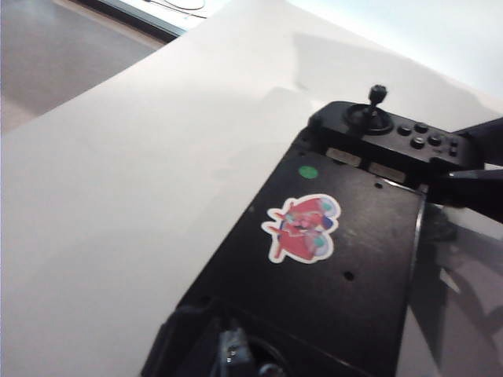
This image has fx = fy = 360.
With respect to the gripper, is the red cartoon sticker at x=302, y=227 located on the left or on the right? right
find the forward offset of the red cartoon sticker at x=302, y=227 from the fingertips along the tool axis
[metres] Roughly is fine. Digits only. 0.07
